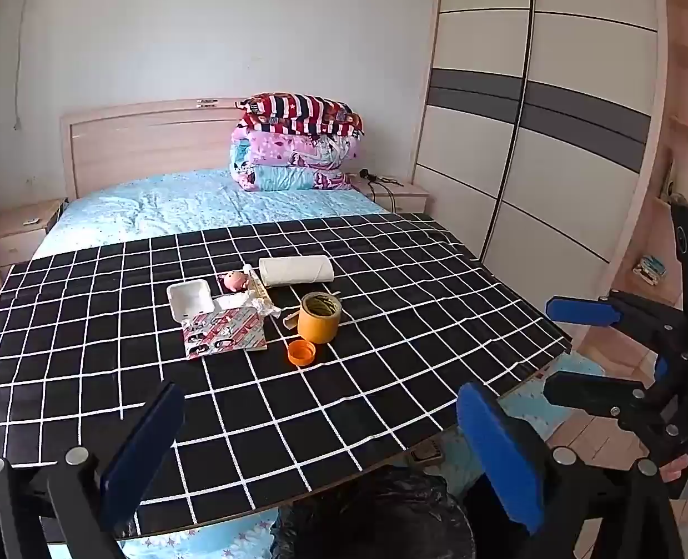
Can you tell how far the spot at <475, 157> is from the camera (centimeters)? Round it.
Estimated at 203 cm.
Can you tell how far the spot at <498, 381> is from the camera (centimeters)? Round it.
Estimated at 38 cm.
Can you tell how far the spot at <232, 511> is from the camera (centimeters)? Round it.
Estimated at 21 cm.
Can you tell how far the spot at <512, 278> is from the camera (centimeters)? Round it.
Estimated at 195 cm.
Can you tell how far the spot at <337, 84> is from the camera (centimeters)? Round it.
Estimated at 197 cm.
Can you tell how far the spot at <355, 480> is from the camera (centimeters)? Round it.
Estimated at 35 cm.
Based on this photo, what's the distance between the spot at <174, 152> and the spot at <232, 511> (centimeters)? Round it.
Straight line: 199 cm.
